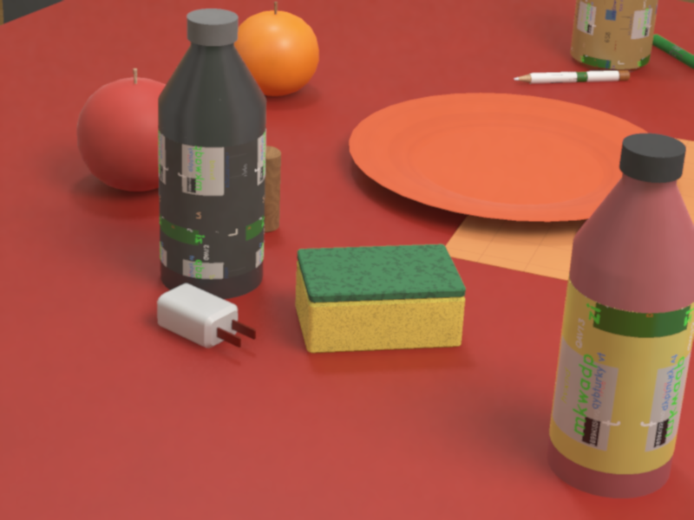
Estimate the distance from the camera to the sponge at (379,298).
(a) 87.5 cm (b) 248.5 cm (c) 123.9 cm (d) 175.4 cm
a
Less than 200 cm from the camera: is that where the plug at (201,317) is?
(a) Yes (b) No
a
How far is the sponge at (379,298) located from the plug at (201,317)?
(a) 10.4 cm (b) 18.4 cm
a
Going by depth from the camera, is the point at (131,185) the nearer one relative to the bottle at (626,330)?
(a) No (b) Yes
a
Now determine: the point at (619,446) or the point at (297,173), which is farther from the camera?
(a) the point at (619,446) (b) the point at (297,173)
b
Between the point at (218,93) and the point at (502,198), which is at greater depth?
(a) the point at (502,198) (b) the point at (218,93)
a
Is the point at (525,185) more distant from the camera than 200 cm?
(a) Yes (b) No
b
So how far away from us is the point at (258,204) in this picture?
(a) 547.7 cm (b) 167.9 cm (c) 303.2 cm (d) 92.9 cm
d
